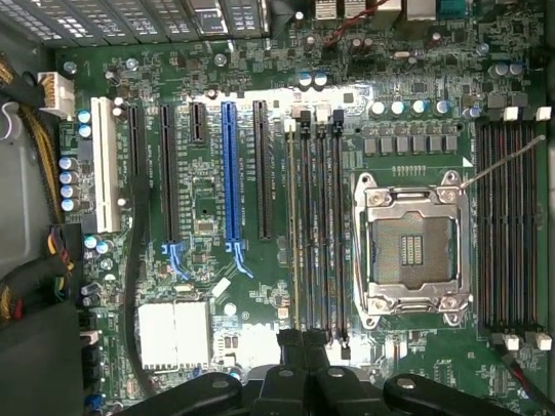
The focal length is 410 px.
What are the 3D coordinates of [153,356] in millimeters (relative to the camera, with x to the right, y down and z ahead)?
(-83, 99, 264)

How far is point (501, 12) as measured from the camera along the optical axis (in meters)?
0.25

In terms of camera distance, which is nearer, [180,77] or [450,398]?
[450,398]

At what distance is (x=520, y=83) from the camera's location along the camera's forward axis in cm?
26.5

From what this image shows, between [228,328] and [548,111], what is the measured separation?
0.24 m

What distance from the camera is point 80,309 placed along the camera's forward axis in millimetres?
268

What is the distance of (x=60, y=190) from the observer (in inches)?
10.54

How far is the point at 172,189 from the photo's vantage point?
0.27 m

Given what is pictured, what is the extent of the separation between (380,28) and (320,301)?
0.599 feet

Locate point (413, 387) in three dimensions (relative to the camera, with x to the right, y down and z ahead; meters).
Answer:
(0.034, 0.045, 0.098)

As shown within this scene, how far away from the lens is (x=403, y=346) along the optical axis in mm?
266

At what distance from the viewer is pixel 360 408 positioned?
8.6cm

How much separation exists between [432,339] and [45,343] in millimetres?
236

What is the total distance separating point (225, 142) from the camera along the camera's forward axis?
0.853ft

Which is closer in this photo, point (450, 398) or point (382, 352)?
point (450, 398)

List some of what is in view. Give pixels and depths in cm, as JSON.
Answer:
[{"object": "seated stick", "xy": [294, 226], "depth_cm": 26.7}]

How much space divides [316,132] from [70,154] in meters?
0.17
